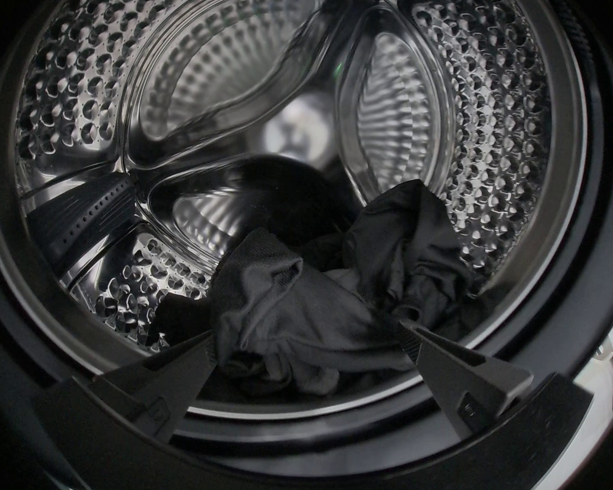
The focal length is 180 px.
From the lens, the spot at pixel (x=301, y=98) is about 6.1 inches away.
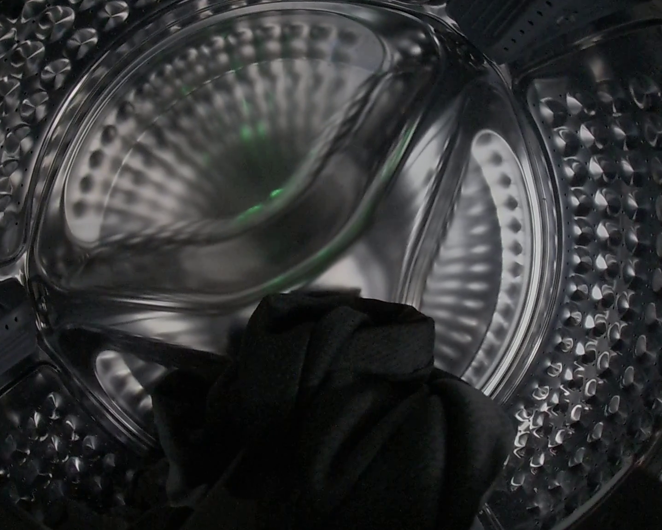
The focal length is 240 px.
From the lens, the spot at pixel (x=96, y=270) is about 4.9 inches away.
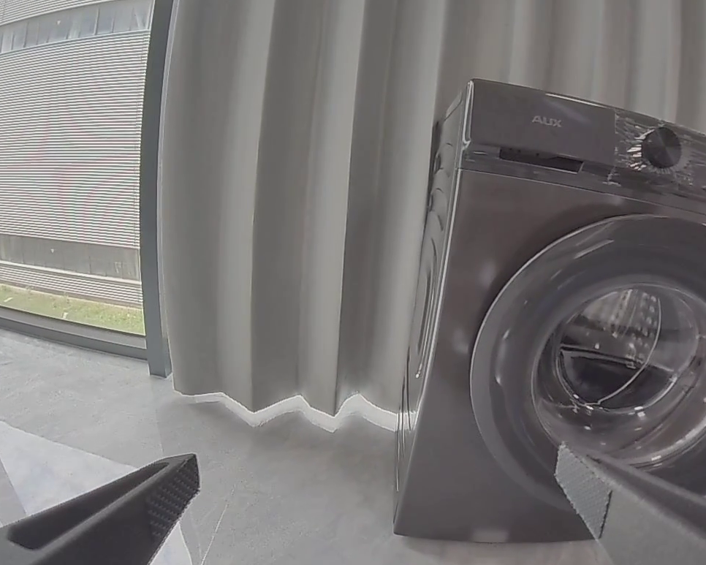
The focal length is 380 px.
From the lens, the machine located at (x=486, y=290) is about 20.6 inches away.
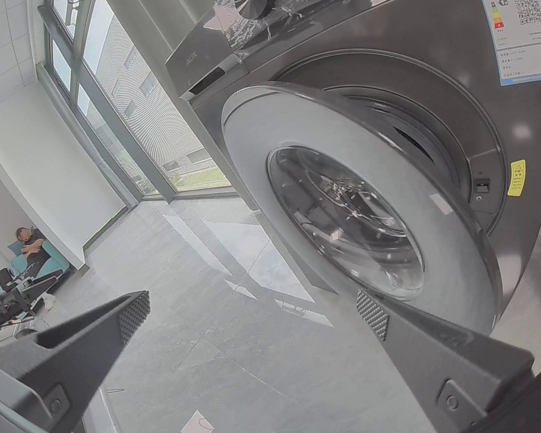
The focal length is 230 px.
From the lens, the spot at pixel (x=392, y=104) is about 9.4 inches away.
